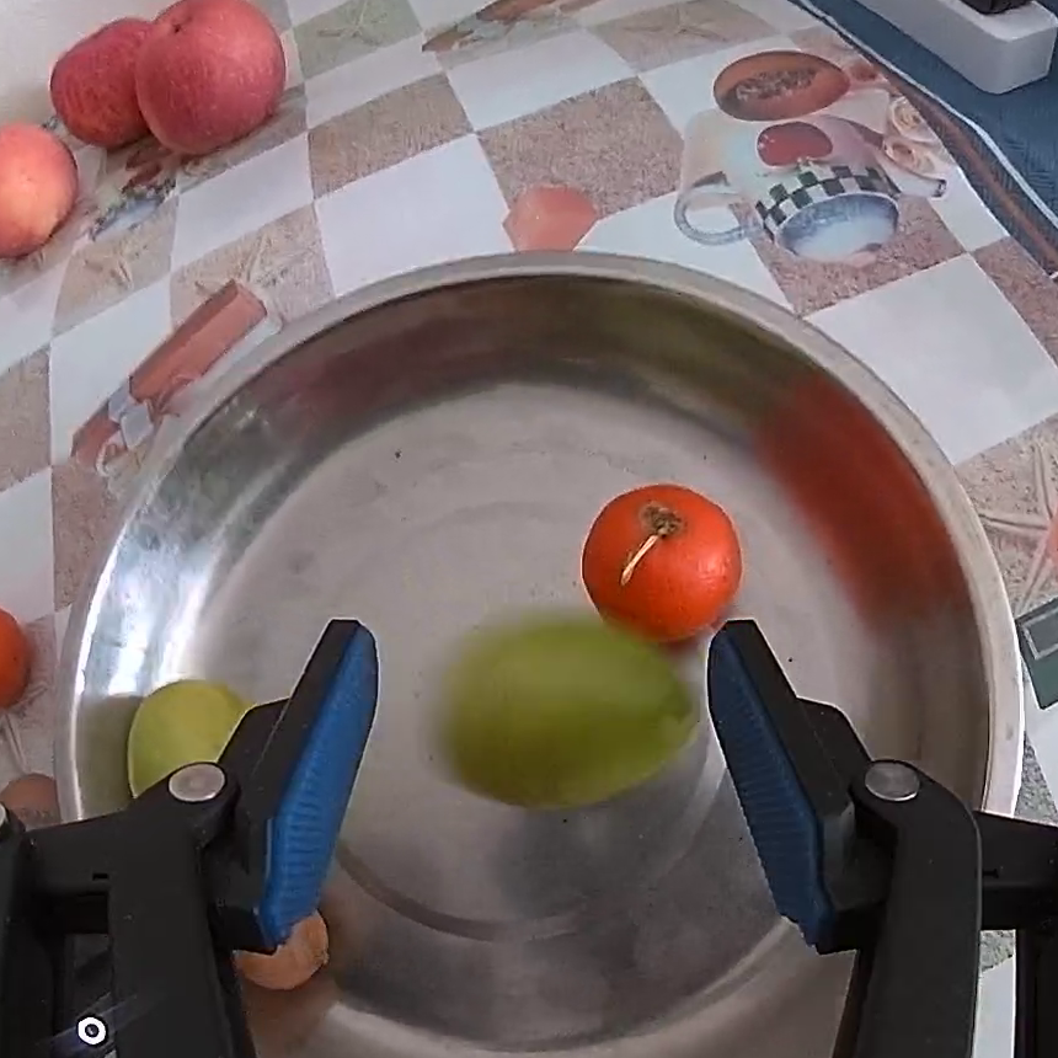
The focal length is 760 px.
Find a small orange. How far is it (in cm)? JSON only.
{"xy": [660, 556], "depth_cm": 15.7}
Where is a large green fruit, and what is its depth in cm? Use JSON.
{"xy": [181, 723], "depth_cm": 15.7}
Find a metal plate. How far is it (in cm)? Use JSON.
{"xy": [571, 1000], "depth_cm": 14.0}
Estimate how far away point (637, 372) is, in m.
0.202
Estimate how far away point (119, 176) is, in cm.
34.3
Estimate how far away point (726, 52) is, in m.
0.261
